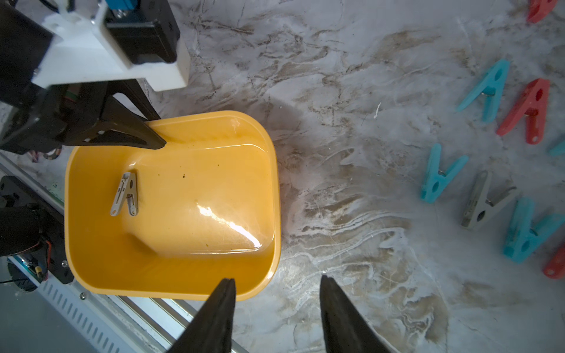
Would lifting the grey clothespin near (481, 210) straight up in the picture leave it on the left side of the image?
No.

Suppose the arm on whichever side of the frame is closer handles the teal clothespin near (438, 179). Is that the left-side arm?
No.

